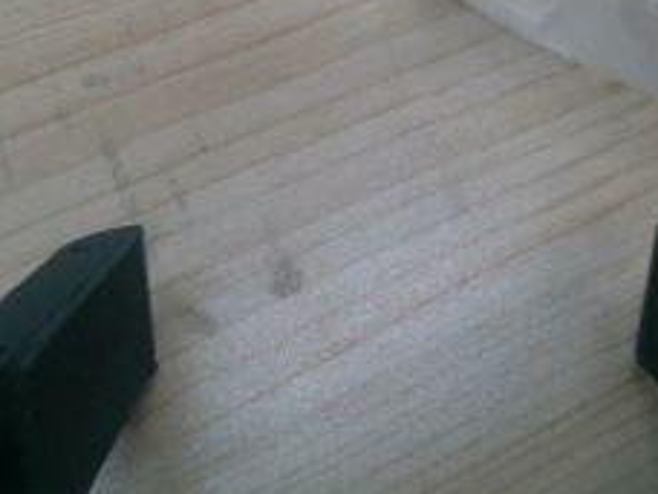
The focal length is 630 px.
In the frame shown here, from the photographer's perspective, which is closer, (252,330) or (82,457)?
(82,457)

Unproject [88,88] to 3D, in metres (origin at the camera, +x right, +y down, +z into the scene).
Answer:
(-0.054, -0.036, 0.139)

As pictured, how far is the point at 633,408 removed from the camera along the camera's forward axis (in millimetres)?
119

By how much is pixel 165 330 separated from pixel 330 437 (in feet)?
0.122

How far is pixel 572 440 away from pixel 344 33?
0.331 ft

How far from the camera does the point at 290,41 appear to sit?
0.146m

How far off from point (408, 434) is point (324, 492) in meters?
0.018

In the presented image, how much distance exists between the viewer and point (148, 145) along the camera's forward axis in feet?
0.442

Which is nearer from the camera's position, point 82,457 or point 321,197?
point 82,457

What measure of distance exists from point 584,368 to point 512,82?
2.61 inches

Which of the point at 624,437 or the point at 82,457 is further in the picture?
the point at 624,437

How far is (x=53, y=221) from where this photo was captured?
0.126 metres

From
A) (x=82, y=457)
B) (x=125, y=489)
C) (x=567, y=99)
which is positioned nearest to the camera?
(x=82, y=457)

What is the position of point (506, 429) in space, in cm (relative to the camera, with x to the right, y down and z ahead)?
(3.3, 3.4, 11.7)

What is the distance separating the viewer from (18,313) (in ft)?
0.229

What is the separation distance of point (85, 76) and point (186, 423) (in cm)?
8.0

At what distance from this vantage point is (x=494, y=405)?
0.389 ft

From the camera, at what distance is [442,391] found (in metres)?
0.119

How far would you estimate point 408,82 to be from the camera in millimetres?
144

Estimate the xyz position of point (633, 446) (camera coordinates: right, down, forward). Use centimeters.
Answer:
(5.6, 3.7, 11.6)

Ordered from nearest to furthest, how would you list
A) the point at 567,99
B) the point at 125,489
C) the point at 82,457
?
the point at 82,457
the point at 125,489
the point at 567,99

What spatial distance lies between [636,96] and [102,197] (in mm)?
122

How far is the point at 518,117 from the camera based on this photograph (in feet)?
0.464
